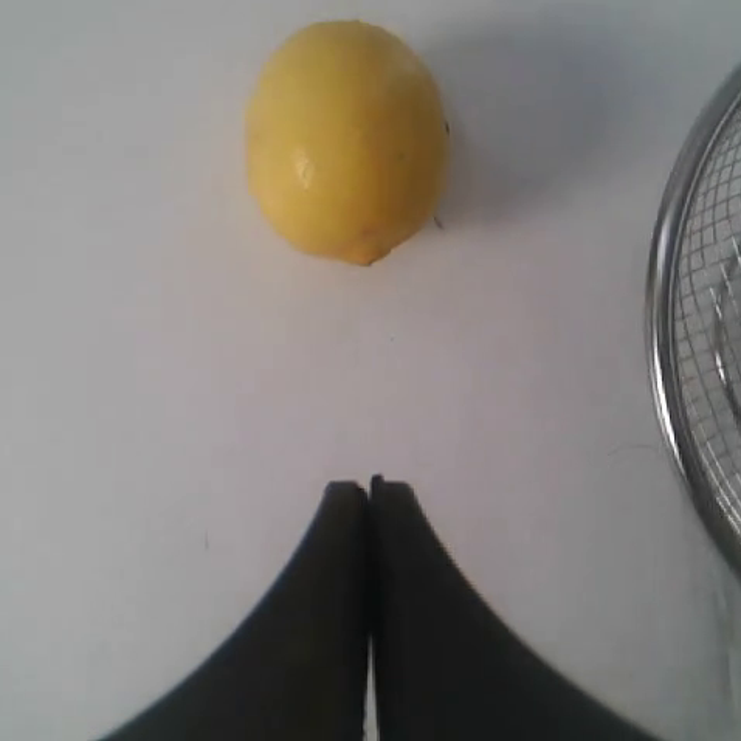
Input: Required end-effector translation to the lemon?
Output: Left by 0.004 meters, up by 0.050 meters, forward by 0.099 meters.
